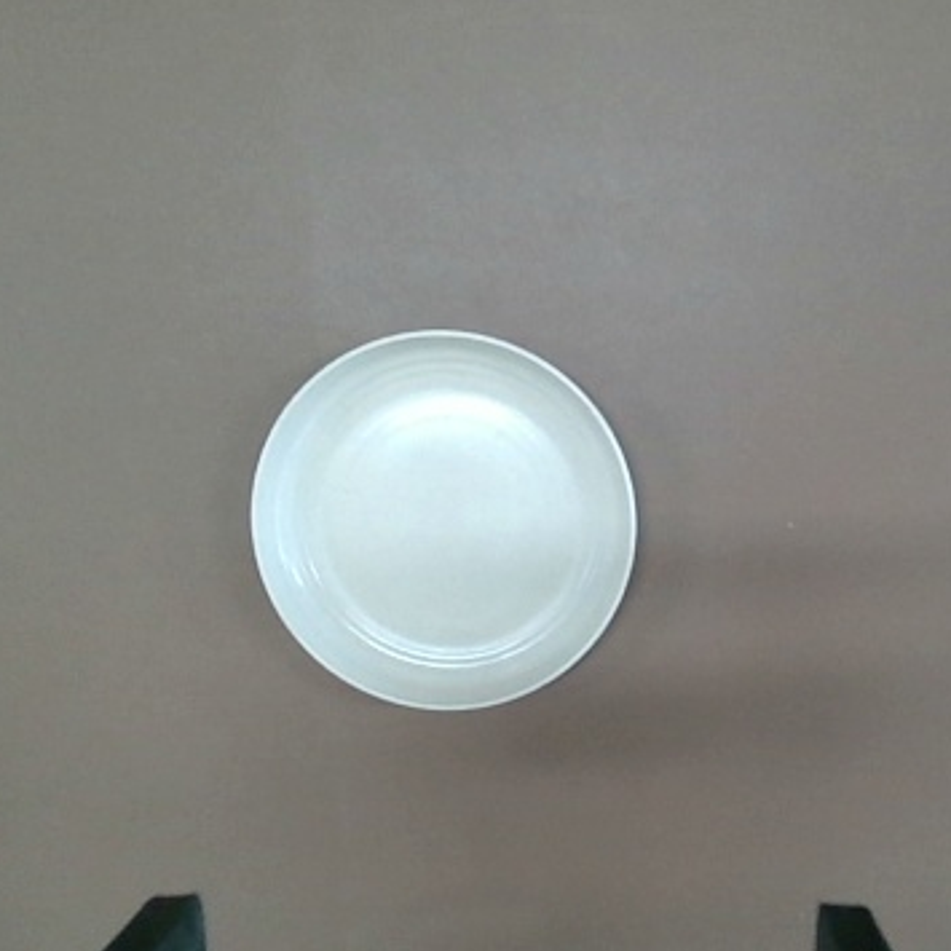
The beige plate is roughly 20 centimetres across.
